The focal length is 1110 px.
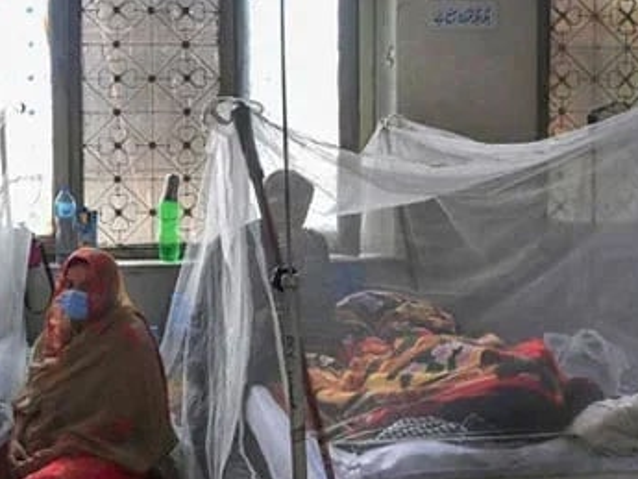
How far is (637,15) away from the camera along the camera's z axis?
443 cm

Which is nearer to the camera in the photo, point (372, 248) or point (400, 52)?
point (372, 248)

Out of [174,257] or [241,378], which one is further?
[174,257]

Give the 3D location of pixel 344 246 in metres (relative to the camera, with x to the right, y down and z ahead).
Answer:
(0.06, 0.02, 2.67)

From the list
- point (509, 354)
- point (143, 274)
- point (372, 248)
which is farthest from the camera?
point (143, 274)

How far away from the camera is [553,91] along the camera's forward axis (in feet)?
14.3

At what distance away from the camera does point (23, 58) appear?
4022 millimetres

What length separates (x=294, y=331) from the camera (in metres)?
2.07

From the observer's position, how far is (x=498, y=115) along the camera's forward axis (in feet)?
13.6

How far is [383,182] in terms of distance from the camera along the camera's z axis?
2.51 m

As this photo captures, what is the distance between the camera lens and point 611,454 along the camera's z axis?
2.30m

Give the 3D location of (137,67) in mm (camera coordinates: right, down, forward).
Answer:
(-677, -643, 4097)

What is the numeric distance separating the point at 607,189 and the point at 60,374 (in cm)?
146

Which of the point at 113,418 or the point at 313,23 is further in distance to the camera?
the point at 313,23

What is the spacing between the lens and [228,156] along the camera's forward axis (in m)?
2.81

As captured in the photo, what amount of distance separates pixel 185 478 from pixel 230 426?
0.38 meters

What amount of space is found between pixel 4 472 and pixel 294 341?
3.76 feet

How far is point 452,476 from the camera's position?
2.20 meters

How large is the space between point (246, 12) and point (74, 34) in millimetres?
649

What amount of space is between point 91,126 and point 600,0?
2046mm

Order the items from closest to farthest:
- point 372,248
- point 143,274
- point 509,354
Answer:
1. point 509,354
2. point 372,248
3. point 143,274

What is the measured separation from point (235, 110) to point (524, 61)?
210 cm

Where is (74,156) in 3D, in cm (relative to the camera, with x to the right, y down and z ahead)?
(-90, -31, 405)
